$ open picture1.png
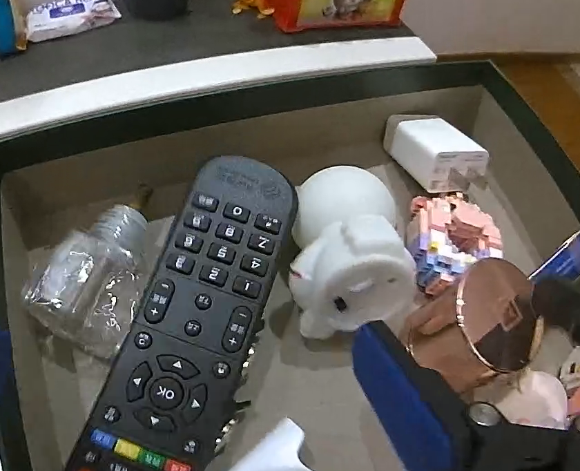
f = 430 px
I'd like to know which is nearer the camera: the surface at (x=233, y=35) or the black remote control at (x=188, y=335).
The black remote control at (x=188, y=335).
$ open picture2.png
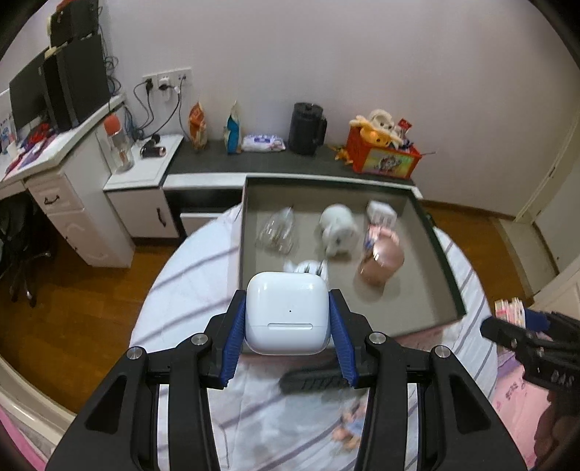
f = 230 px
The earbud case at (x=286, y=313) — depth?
0.10 m.
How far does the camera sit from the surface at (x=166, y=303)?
0.24 m.
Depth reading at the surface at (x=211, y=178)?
0.83 m.
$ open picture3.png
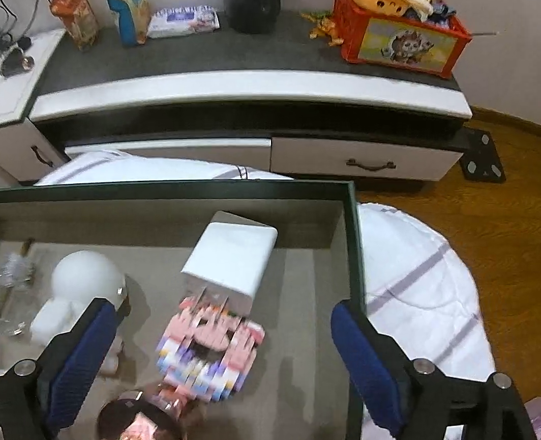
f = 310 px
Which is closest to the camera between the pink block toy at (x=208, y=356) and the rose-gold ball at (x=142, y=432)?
The rose-gold ball.
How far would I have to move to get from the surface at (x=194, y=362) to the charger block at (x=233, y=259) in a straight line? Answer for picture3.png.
0.06 m.
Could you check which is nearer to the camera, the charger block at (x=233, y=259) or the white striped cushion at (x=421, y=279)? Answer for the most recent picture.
The charger block.
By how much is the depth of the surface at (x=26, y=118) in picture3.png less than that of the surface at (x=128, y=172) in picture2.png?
0.16 m.
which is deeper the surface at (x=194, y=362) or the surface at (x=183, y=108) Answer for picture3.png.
The surface at (x=183, y=108).
